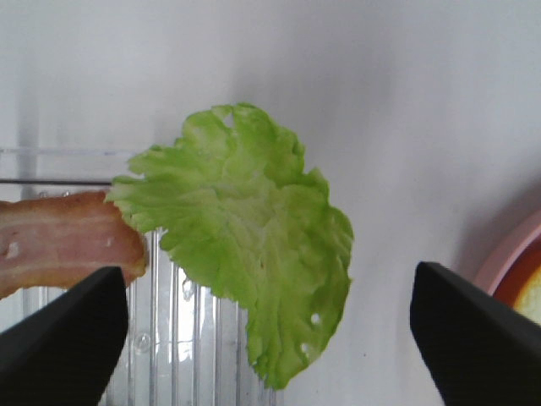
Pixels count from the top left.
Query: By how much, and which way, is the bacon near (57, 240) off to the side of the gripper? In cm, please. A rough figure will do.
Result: Roughly 10 cm to the left.
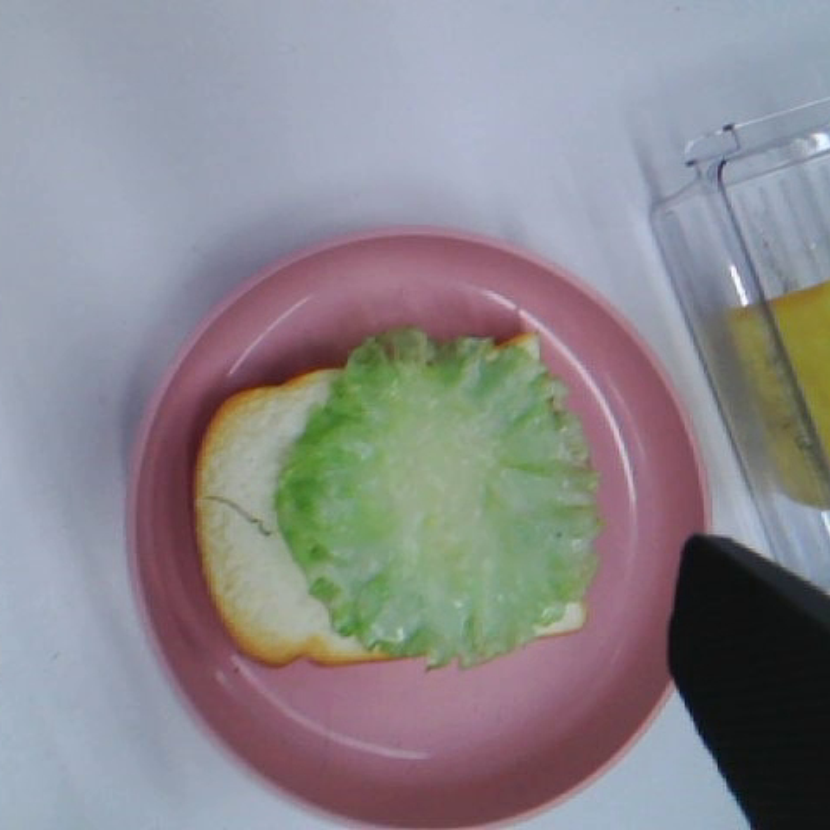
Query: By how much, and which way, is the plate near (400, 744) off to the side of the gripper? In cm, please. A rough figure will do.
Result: Roughly 3 cm to the right.
